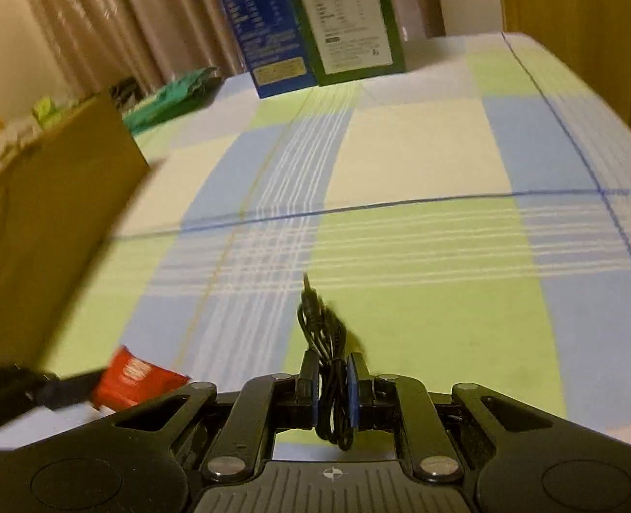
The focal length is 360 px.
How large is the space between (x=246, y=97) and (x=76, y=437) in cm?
56.1

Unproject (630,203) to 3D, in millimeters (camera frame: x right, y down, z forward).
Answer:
(234, -44, 193)

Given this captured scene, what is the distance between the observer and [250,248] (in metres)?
0.278

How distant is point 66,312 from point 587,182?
48.0 centimetres

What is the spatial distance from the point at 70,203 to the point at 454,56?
20.84 inches

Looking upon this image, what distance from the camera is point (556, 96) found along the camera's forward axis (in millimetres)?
311

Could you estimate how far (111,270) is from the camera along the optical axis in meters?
0.321

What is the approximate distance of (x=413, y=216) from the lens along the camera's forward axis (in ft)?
0.819

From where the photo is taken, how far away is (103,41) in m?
1.317

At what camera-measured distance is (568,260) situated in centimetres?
18.4

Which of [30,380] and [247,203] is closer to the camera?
[30,380]

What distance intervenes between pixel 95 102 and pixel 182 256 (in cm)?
24.9

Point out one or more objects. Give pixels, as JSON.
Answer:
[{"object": "bundled black cable", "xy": [329, 375]}]

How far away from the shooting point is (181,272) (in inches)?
11.19

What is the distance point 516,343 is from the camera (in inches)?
6.44

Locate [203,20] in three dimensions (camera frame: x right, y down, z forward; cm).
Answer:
(-47.5, -98.8, 123.0)

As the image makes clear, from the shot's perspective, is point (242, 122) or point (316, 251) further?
point (242, 122)

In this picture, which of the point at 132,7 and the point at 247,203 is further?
the point at 132,7
